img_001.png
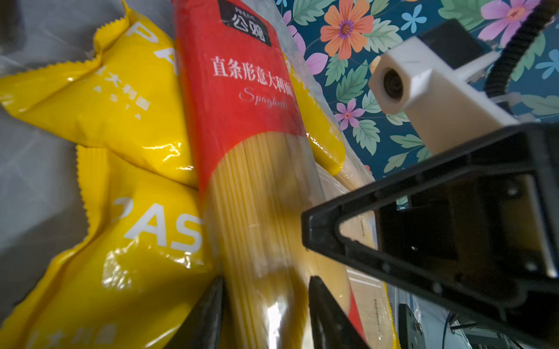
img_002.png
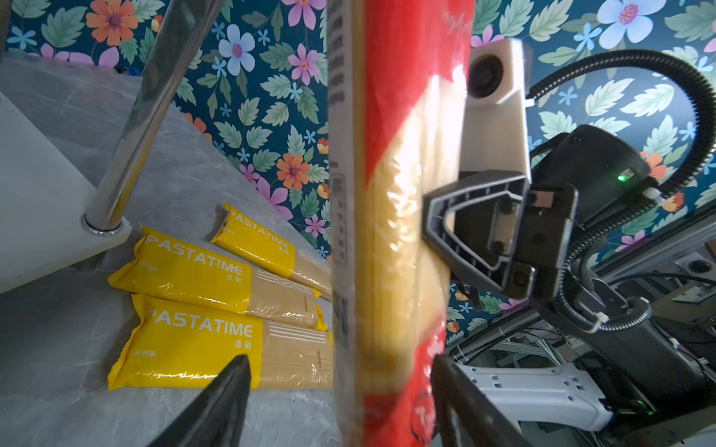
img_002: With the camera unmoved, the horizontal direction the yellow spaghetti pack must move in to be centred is right.
